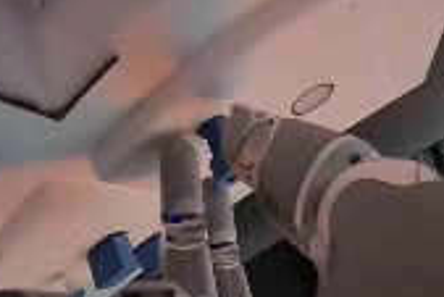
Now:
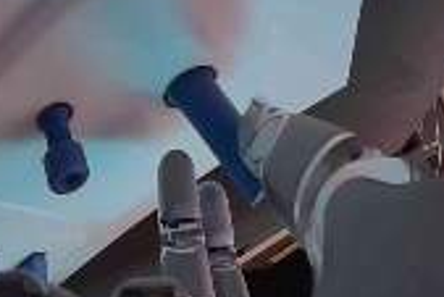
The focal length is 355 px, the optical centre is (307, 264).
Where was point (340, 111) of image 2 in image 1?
[415, 102]
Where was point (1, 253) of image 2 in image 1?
[135, 234]
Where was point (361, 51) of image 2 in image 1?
[438, 53]
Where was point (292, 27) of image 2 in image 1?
[393, 46]
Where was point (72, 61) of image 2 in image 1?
[236, 84]
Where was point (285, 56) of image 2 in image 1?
[383, 67]
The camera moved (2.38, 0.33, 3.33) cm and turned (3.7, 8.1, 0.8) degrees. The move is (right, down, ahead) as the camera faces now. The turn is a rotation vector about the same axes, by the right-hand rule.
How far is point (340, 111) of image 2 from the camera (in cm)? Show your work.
Match in image 1: (415, 102)
Lens distortion: too large to triangulate
Estimated depth ≈ 28.5 cm
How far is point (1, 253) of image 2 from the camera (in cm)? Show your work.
Match in image 1: (135, 234)
Lens distortion: too large to triangulate
Estimated depth ≈ 12.8 cm
